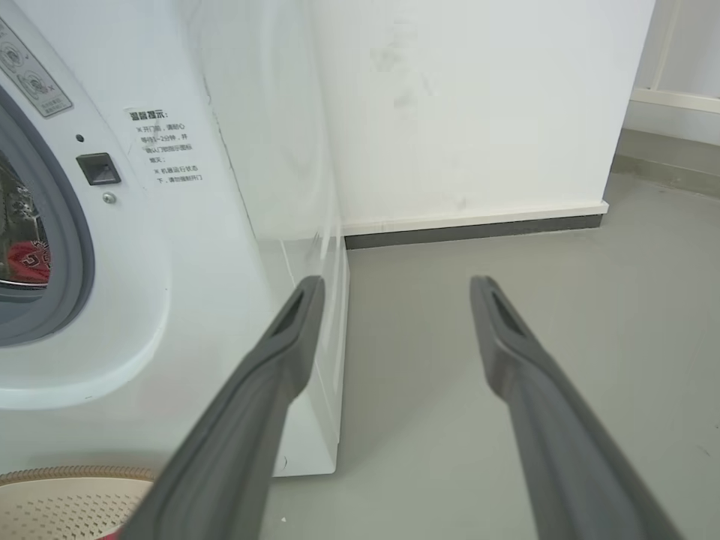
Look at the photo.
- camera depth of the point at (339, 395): 61.2 centimetres
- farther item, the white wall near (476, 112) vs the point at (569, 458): The white wall near (476, 112)
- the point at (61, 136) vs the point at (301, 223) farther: The point at (301, 223)
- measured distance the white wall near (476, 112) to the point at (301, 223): 55.2 centimetres
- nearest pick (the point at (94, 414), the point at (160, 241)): The point at (160, 241)
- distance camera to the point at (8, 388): 43.6 centimetres
